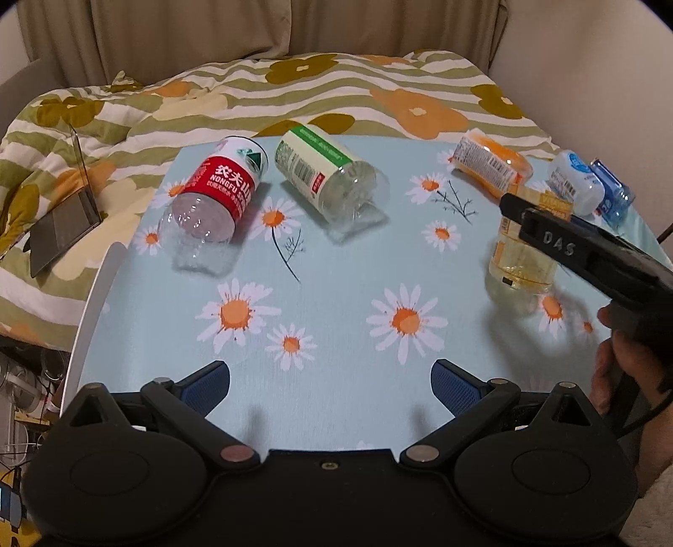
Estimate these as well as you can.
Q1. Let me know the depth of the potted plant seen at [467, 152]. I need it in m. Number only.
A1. Not in frame.

Q2. how far is it the spot at [169, 138] to the spot at [213, 112]
I need it in m. Number only.
A2. 0.152

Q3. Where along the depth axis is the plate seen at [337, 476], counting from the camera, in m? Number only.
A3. Not in frame.

Q4. Which one is deeper in the image, the spot at [91, 298] or the spot at [490, 165]?
A4. spot at [490, 165]

